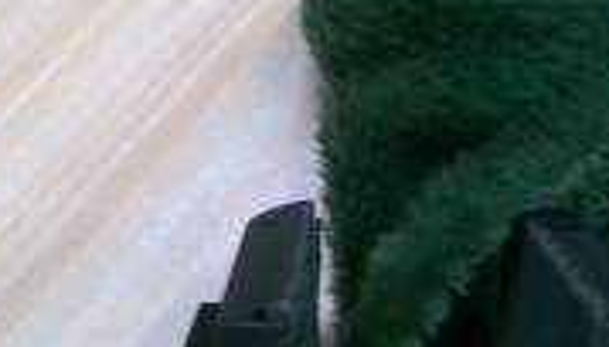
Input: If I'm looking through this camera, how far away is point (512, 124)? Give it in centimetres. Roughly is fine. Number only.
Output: 10
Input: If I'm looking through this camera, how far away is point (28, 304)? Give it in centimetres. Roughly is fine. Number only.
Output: 13
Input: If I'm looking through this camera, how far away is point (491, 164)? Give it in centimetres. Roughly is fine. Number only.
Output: 9
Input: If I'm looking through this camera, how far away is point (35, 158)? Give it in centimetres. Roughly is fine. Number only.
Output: 14
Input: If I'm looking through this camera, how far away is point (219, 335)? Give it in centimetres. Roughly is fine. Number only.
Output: 7
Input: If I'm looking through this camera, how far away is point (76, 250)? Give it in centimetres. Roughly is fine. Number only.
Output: 13
